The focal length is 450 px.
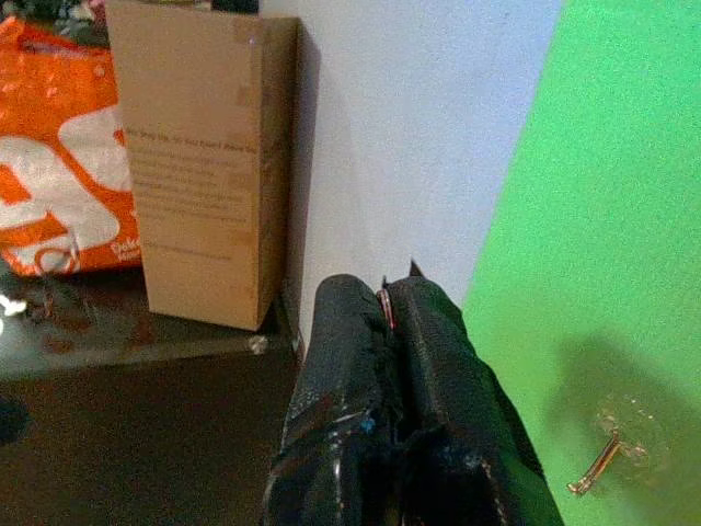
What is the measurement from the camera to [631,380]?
0.14 m

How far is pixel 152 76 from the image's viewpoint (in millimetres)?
480

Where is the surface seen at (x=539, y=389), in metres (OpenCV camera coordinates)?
(0.077, 0.053, 0.175)

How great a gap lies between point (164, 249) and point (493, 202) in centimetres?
48.0

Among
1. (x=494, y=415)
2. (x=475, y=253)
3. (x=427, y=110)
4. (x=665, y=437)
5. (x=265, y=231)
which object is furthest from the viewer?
(x=265, y=231)

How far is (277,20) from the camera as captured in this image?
487 millimetres

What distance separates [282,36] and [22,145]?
1.278 feet

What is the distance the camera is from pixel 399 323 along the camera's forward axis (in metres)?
0.08

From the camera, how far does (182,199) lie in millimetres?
537

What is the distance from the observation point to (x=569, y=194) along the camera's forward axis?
16.1cm

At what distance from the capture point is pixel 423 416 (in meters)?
0.06

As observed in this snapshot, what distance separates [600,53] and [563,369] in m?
0.11

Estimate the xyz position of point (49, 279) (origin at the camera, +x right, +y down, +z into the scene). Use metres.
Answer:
(-0.460, 0.035, 0.672)

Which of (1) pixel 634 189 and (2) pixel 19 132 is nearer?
(1) pixel 634 189

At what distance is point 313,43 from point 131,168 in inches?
10.44

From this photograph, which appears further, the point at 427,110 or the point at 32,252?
the point at 32,252

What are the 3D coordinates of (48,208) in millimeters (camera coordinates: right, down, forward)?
(-433, -70, 630)

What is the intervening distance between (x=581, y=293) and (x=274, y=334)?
0.50 meters

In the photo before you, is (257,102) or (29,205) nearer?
(257,102)

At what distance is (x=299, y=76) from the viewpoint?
577mm

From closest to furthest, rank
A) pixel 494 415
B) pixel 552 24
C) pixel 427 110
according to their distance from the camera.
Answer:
pixel 494 415, pixel 552 24, pixel 427 110

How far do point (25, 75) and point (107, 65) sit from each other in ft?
0.33

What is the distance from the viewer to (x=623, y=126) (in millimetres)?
139
